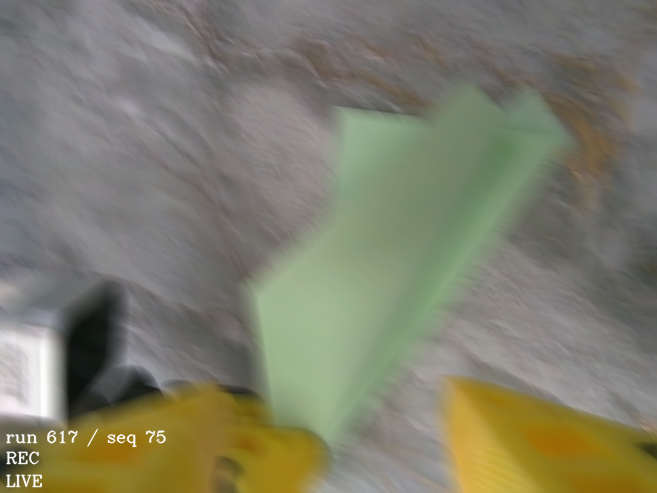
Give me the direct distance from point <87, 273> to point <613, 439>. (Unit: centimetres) 48.8cm
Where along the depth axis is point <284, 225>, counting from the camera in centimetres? 19.6cm
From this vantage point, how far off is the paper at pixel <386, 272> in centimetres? 13.4cm
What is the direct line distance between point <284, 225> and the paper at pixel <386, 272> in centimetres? 7.5cm
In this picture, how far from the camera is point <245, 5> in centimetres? 19.1cm
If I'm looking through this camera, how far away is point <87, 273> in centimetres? 45.4cm
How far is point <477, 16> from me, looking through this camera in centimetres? 11.8cm
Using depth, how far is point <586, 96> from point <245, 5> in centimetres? 15.1cm
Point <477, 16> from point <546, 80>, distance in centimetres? 2.8cm
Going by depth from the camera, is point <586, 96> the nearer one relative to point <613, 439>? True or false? False
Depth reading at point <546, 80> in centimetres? 10.8cm
